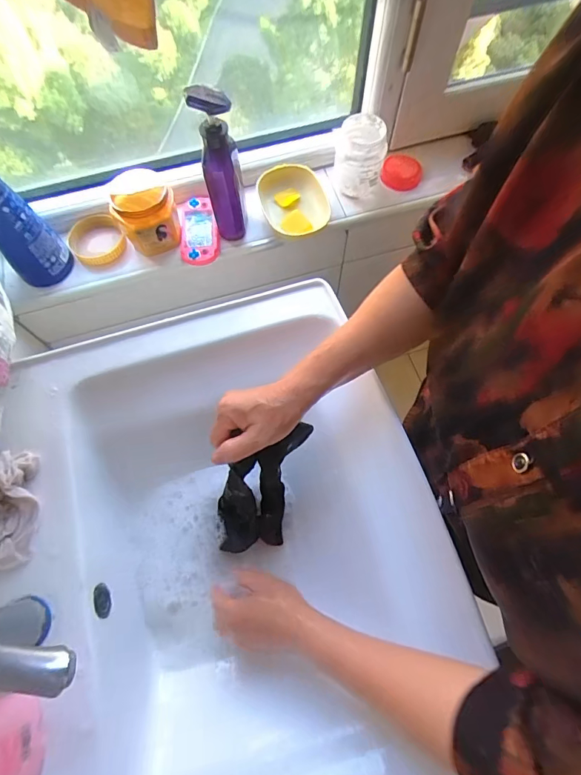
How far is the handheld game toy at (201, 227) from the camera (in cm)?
72.3
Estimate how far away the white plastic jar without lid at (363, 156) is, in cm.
70.8
